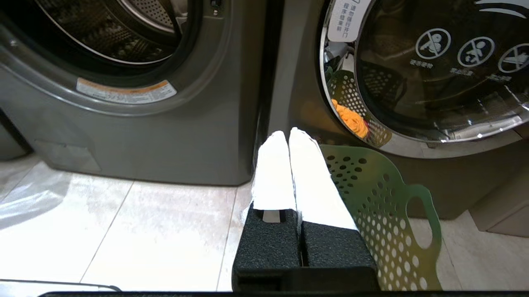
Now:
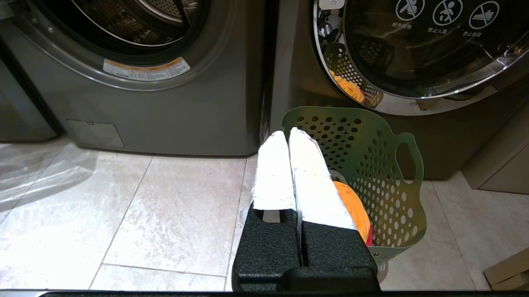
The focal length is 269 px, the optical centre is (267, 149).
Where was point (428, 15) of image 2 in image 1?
[453, 54]
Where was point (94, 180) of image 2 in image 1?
[64, 208]
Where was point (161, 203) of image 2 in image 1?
[140, 239]
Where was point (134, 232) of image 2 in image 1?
[104, 274]
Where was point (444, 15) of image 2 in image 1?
[471, 56]
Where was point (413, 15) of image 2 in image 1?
[435, 53]
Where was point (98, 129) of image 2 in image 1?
[72, 152]
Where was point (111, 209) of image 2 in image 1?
[83, 244]
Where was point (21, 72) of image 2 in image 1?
out of view
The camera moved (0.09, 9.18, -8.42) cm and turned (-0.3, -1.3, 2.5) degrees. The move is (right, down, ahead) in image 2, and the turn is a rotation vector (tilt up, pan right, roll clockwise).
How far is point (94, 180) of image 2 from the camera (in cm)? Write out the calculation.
In image 1: (64, 208)
Lens distortion: small
Without the rotation = (64, 208) rotated by (0.3, 1.3, -2.5) degrees = (76, 214)
Disparity in y = 214 − 180 = 34 px
Pixels from centre = 214 − 149 = 65 px
Depth = (focal length × move down − pixels from centre × move ahead) ÷ disparity = (269 × 9.18 − 65 × (-8.42)) ÷ 34 = (2469.42 − (-547.3)) ÷ 34 = 3016.72 ÷ 34 = 88.7 cm
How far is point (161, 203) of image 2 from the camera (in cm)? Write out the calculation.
In image 1: (140, 239)
Lens distortion: small
Without the rotation = (140, 239) rotated by (0.3, 1.3, -2.5) degrees = (152, 242)
Disparity in y = 242 − 203 = 39 px
Pixels from centre = 242 − 149 = 93 px
Depth = (focal length × move down − pixels from centre × move ahead) ÷ disparity = (269 × 9.18 − 93 × (-8.42)) ÷ 39 = (2469.42 − (-783.06)) ÷ 39 = 3252.48 ÷ 39 = 83.4 cm
